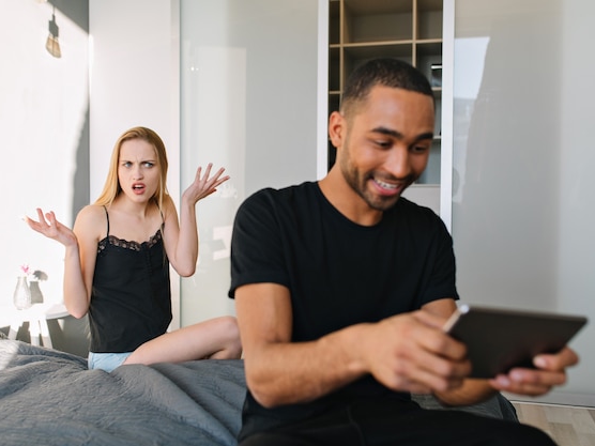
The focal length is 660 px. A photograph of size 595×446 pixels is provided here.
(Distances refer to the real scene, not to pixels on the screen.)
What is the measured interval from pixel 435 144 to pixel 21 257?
2496 mm

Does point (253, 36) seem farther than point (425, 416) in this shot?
Yes

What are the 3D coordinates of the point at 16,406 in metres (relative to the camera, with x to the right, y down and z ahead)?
(-0.66, 0.43, 1.55)

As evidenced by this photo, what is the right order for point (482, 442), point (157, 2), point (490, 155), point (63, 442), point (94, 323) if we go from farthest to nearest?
point (157, 2)
point (490, 155)
point (94, 323)
point (63, 442)
point (482, 442)

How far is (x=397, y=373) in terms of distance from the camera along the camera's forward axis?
3.04ft

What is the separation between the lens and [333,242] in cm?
133

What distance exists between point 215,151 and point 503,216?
5.23 feet

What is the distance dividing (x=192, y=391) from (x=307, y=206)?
63cm

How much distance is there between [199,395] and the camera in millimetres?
1658

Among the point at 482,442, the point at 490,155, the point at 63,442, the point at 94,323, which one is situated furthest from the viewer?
the point at 490,155

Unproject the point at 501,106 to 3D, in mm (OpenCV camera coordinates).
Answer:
(1014, -580, 3245)

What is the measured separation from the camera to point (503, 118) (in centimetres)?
324

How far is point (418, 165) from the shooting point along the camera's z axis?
1.29m

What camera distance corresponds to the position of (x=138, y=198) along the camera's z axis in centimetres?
243

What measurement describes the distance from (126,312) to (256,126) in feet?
5.23

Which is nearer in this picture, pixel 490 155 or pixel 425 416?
pixel 425 416

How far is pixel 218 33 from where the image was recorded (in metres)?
3.68

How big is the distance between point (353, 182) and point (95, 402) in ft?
2.70

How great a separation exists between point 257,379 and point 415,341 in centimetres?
33

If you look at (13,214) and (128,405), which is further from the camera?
(13,214)

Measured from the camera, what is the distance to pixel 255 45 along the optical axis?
3.62 m

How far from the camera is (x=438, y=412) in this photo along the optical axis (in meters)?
1.21

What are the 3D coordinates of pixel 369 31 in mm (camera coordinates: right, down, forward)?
(466, -1234, 4216)
